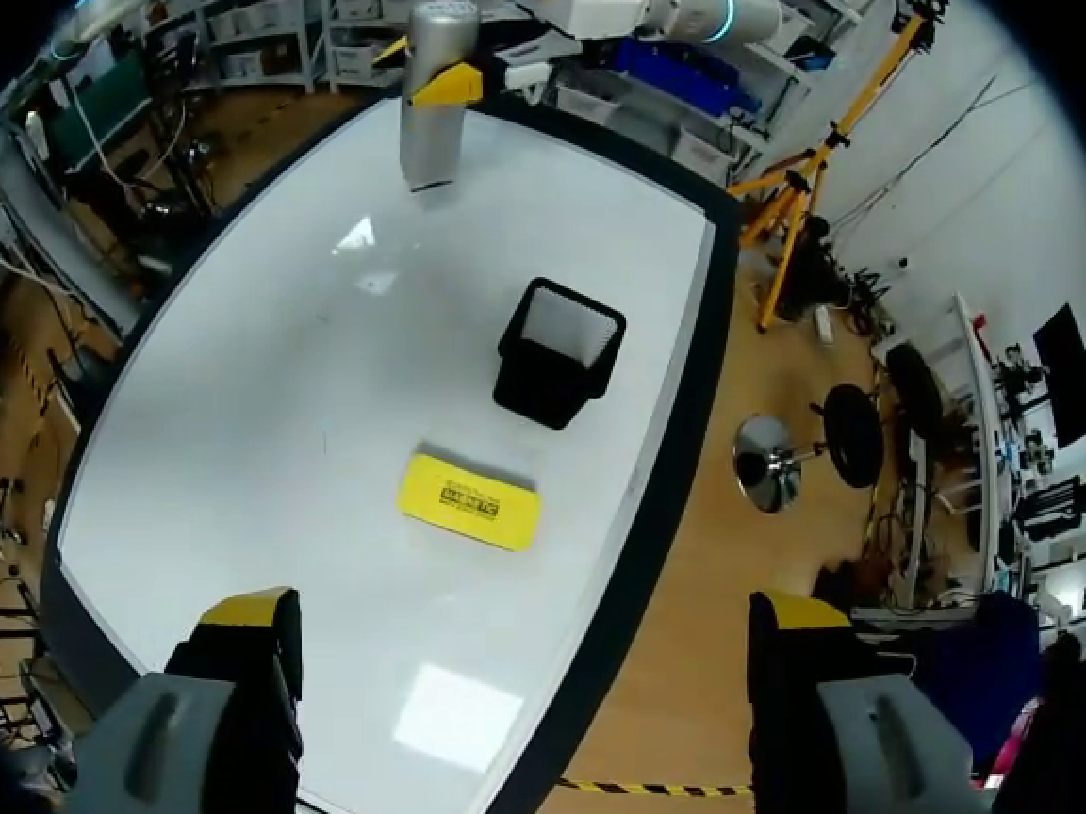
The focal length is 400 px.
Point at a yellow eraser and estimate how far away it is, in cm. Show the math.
Location: (474, 505)
Endpoints: (403, 480), (535, 526)
Span in pixels = sqrt((535 - 403)**2 + (526 - 480)**2) = 140 px
Physical span ~ 10.9 cm
Depth = focal length * physical span / span in pixels = 400 * 10.9 / 140 = 31.1 cm
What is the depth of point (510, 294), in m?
0.395
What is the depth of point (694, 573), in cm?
115.1
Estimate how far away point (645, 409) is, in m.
0.381
